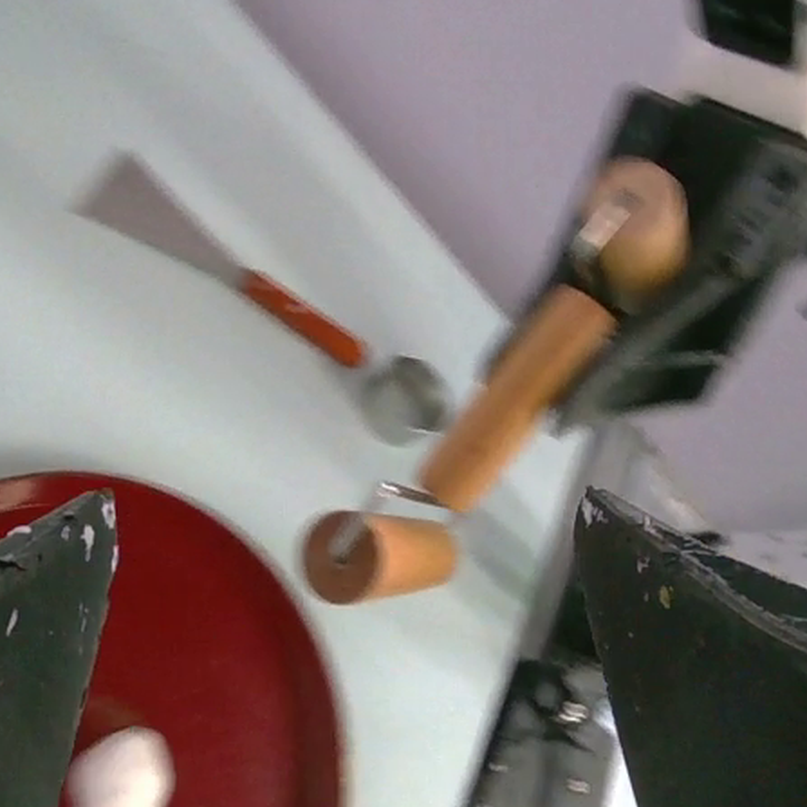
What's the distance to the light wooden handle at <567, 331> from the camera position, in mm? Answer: 270
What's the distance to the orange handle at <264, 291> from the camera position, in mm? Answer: 595
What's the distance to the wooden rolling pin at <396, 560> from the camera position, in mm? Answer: 237
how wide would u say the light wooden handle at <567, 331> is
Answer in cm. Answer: 2.3
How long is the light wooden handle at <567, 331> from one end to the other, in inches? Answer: 3.5
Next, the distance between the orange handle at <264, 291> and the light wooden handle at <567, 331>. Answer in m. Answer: 0.361
